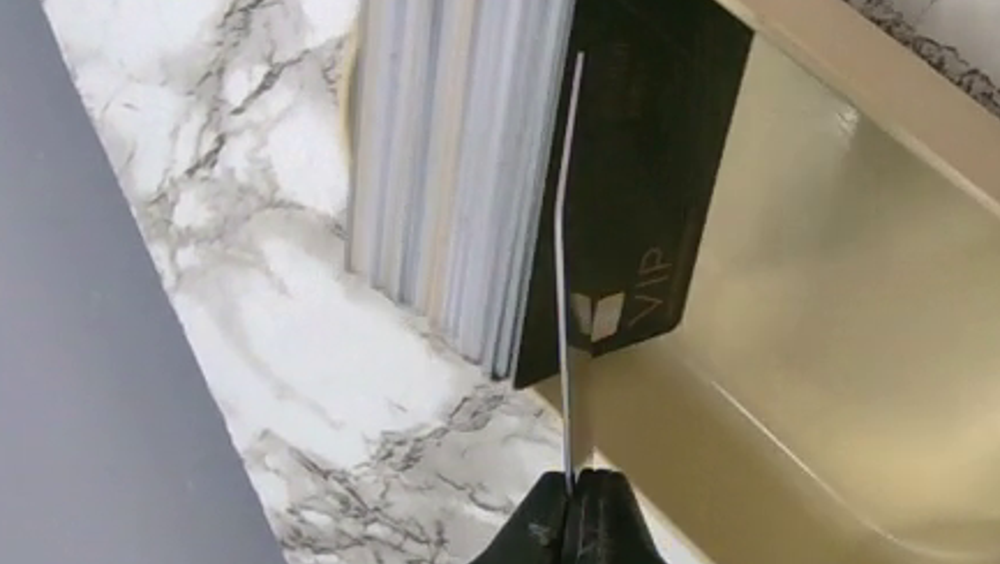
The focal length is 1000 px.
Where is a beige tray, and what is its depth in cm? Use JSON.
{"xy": [906, 424], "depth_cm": 22.0}
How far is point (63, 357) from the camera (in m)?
0.394
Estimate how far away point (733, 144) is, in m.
0.219
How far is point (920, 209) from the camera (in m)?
0.201
